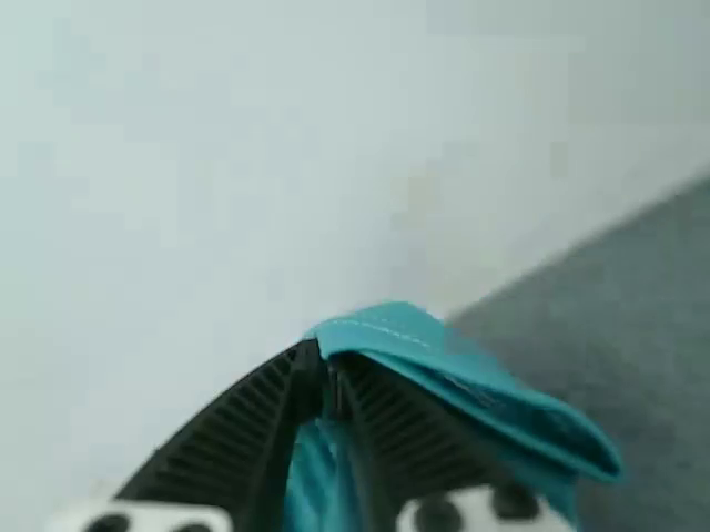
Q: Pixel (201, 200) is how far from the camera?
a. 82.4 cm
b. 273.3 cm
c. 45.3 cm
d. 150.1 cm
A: c. 45.3 cm
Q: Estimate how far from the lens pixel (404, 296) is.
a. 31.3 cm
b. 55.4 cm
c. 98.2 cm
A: b. 55.4 cm
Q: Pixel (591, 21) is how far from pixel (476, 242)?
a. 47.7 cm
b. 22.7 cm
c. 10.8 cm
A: b. 22.7 cm
